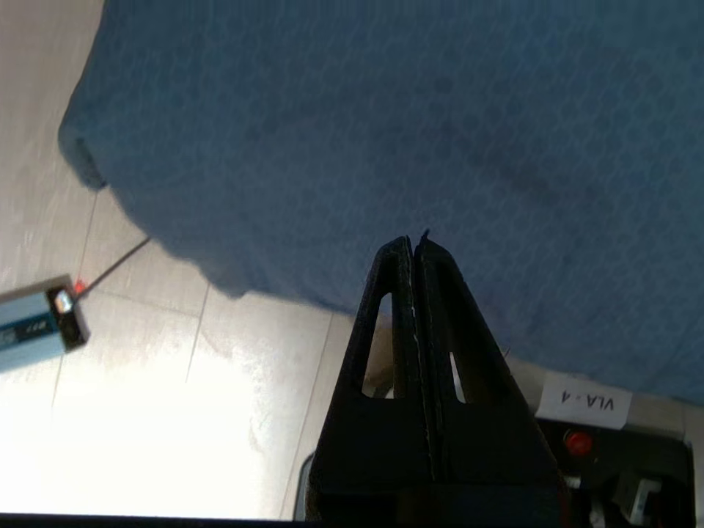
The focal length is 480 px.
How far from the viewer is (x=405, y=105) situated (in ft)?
0.564

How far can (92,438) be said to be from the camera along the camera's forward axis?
2.647 feet

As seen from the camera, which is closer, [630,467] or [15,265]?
[630,467]

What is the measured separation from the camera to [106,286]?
0.782m

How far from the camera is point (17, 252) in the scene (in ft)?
2.574

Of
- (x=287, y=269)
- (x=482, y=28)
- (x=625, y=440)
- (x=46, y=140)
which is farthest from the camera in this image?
(x=46, y=140)

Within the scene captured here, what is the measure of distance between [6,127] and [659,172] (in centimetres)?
90.2

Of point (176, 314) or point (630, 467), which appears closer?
point (630, 467)

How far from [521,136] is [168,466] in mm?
836

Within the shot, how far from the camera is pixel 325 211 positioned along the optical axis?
19.6 cm

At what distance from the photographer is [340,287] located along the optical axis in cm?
22.7

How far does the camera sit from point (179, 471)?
0.812m

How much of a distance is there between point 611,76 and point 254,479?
824 millimetres

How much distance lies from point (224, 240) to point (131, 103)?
0.068 metres

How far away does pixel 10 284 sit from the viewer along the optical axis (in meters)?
0.789

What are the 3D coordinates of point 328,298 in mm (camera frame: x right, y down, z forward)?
(-11, 17, 240)

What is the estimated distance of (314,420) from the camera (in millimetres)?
806

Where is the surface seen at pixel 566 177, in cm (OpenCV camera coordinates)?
(8.1, -3.3, 17.7)

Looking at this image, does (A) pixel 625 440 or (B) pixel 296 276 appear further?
(A) pixel 625 440

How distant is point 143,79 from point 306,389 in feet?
2.207

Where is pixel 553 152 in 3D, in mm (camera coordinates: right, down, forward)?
(74, -41, 173)

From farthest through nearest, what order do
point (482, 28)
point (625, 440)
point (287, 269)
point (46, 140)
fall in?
1. point (46, 140)
2. point (625, 440)
3. point (287, 269)
4. point (482, 28)

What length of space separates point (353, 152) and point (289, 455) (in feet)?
2.422
